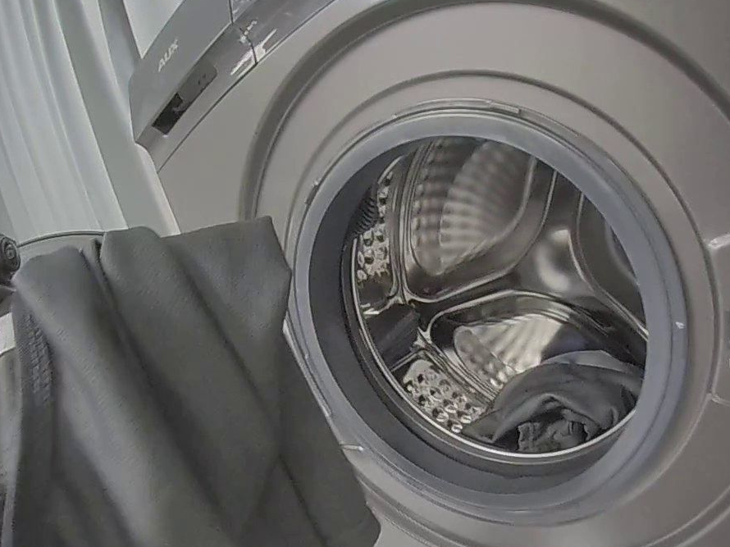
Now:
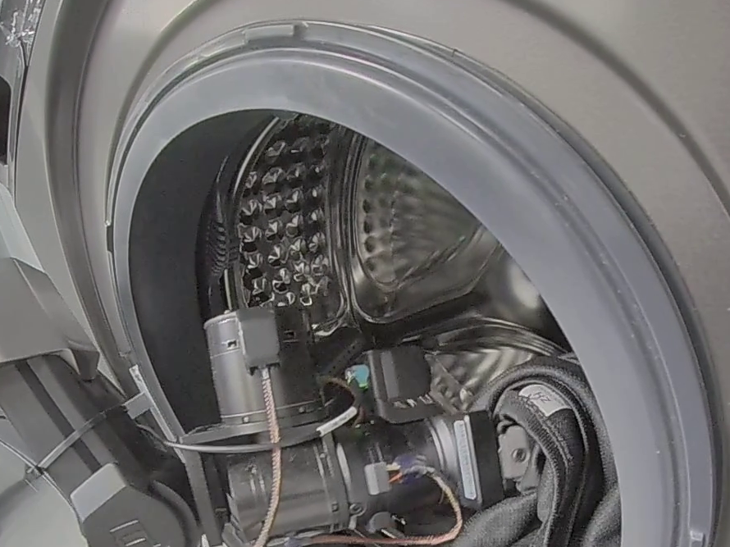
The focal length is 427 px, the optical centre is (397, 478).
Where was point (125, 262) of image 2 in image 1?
[324, 211]
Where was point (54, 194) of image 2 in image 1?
[246, 159]
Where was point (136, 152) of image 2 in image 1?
[373, 141]
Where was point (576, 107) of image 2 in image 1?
[630, 166]
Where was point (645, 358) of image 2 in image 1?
[653, 254]
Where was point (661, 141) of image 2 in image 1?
[658, 179]
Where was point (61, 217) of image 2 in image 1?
[246, 177]
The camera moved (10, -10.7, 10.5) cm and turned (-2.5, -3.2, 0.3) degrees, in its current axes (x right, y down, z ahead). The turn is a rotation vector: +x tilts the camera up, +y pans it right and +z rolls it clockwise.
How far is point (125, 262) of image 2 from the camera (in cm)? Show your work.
Match in image 1: (324, 211)
Lens distortion: too large to triangulate
Depth by eye ~ 18.4 cm
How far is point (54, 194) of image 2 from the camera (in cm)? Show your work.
Match in image 1: (246, 159)
Lens distortion: too large to triangulate
Depth by eye ~ 18.9 cm
